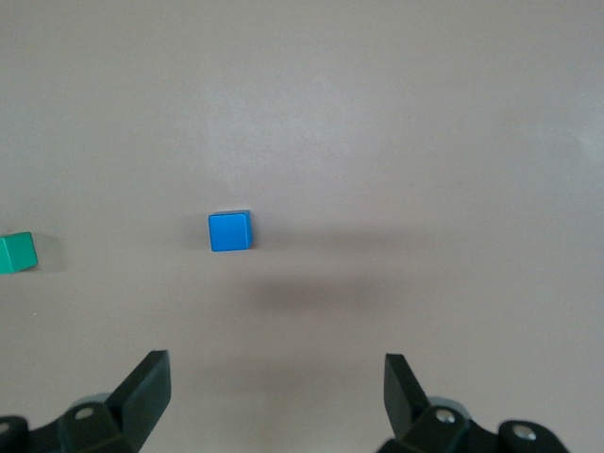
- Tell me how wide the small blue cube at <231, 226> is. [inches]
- 2.2 inches
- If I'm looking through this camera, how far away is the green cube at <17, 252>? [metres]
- 0.500 metres
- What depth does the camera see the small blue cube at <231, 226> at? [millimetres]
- 487 millimetres
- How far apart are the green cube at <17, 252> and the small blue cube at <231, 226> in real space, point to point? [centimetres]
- 30.2 centimetres
